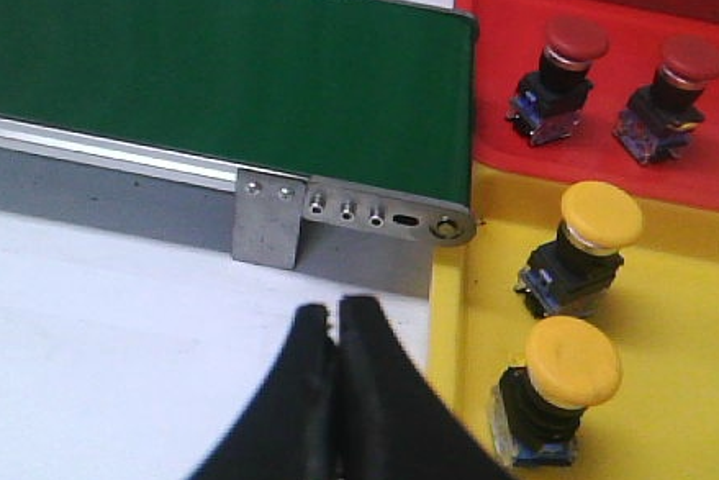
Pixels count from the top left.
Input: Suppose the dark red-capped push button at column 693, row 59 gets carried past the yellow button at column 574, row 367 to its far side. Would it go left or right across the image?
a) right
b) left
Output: b
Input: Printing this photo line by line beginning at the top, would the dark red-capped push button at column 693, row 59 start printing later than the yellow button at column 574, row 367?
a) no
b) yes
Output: a
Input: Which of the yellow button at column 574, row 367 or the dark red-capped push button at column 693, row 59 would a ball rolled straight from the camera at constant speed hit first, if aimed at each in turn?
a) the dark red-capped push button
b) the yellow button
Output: b
